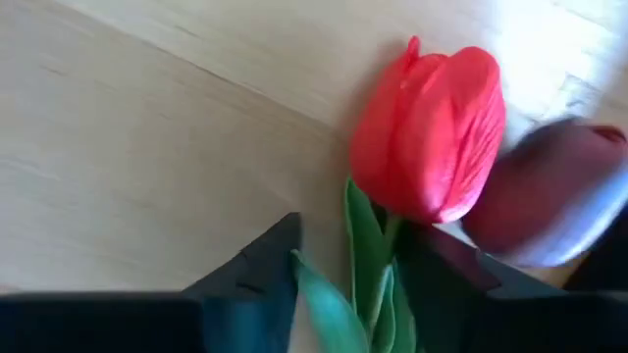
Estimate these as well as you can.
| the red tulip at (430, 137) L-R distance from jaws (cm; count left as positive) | -1.8 |
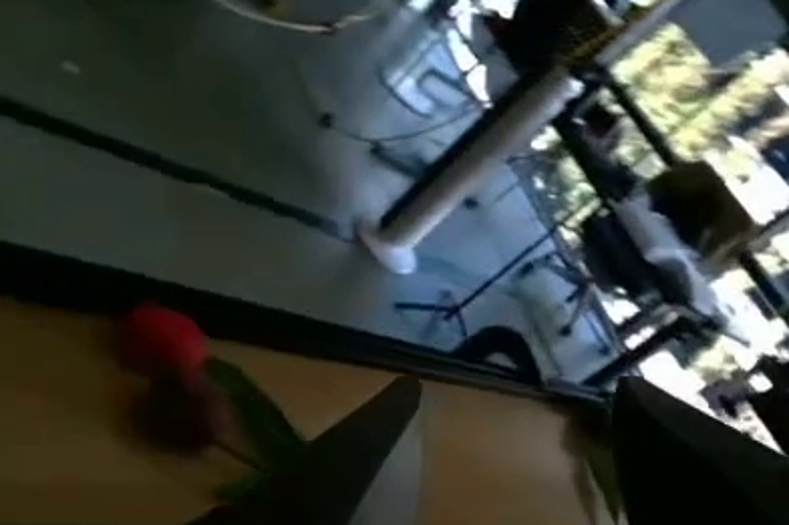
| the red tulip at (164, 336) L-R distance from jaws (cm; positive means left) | 15.7 |
